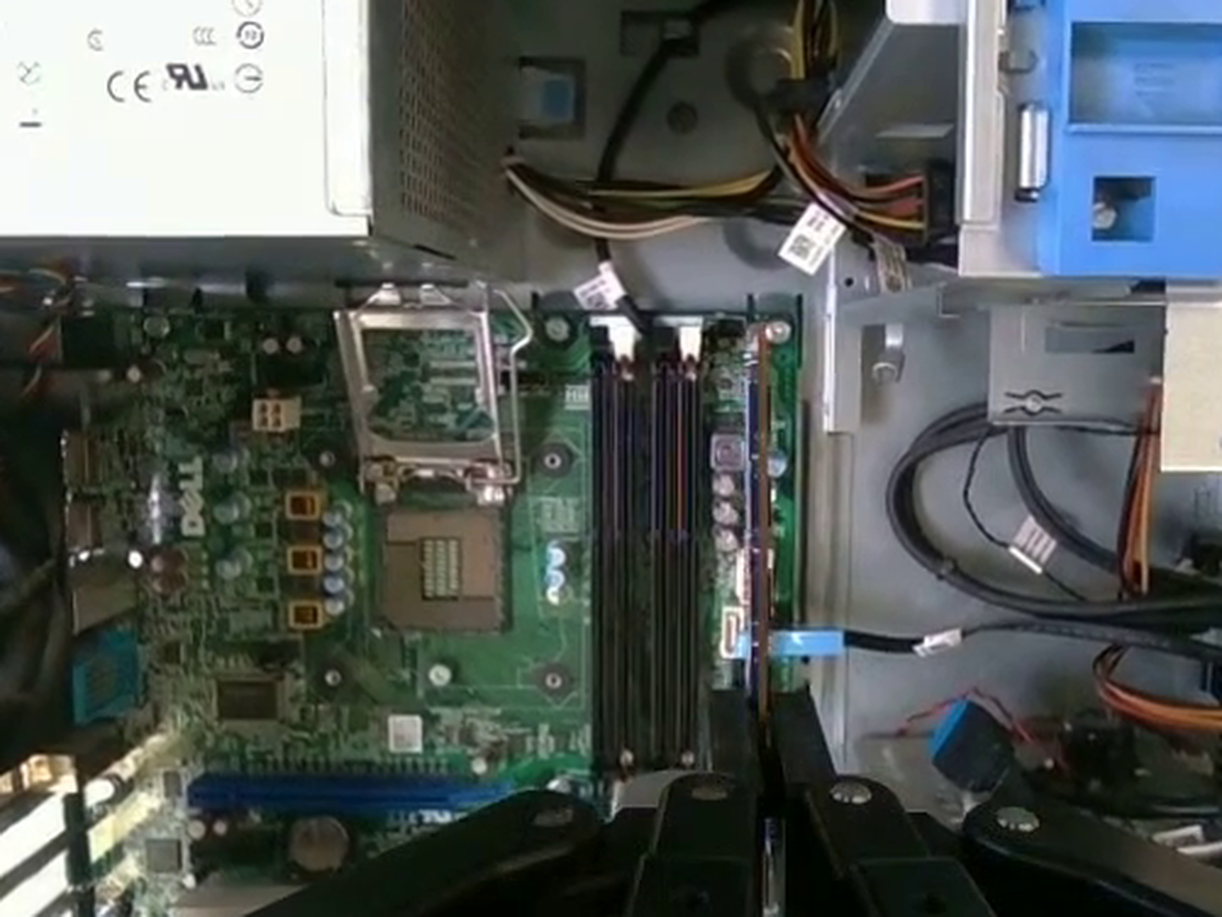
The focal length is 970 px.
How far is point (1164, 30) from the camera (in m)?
0.162
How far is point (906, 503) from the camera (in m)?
0.332
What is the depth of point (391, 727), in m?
0.329
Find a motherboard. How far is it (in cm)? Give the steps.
Location: (457, 547)
Edge pixels: (88, 643), (799, 608)
Size in the image = sqrt((799 - 88)**2 + (643 - 608)**2) = 712 px
True size ~ 23.5 cm
Distance = focal length * true size / size in the image = 970 * 23.5 / 712 = 32.0 cm
